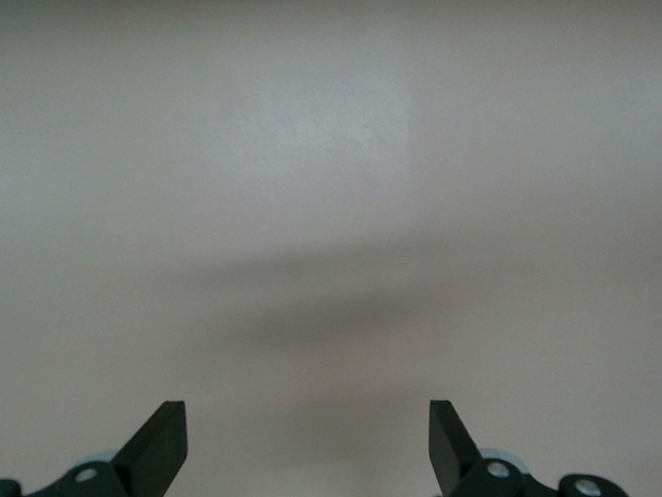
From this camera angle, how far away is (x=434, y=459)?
14.0 centimetres

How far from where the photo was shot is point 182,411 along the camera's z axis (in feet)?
0.486

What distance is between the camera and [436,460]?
0.137 metres

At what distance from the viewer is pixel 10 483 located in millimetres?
100

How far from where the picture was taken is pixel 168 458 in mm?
136

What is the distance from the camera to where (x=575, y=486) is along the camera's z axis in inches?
3.69
